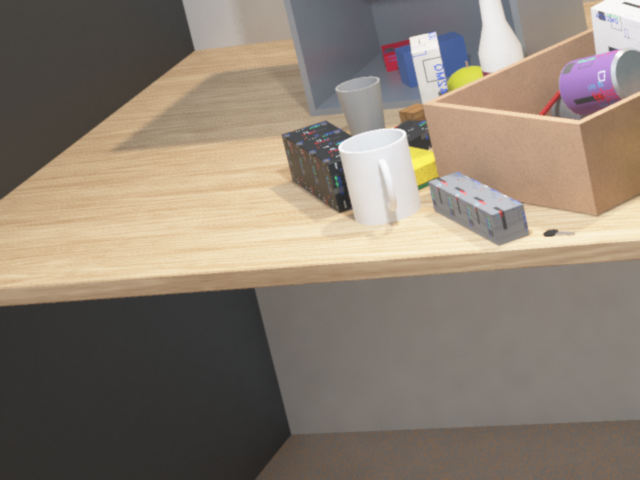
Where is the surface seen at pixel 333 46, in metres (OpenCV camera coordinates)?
(0.021, -0.308, 3.549)

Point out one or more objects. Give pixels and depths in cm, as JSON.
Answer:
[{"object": "cup", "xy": [362, 104], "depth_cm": 319.4}, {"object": "box", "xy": [479, 208], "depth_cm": 276.7}]

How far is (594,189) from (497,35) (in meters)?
0.375

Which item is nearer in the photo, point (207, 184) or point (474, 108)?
point (474, 108)

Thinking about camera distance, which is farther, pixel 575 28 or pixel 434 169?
pixel 575 28

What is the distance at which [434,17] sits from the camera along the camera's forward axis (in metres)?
3.654

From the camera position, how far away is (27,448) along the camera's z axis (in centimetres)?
345.2

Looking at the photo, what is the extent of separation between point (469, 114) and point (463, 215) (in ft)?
0.481

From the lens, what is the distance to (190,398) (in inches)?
155.64

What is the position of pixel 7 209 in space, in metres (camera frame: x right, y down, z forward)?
(-0.473, -0.046, 3.379)

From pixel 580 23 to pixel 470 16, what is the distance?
0.643 feet

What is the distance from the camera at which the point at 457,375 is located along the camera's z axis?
413.6cm

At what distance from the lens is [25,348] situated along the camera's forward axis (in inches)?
136.56

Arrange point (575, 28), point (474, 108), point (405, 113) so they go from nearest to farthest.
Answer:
1. point (474, 108)
2. point (405, 113)
3. point (575, 28)

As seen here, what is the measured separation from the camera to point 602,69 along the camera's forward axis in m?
2.871

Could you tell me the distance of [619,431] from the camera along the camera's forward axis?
400.7 centimetres

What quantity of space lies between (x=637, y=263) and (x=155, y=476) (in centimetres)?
91.9

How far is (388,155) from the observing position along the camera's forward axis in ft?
9.501
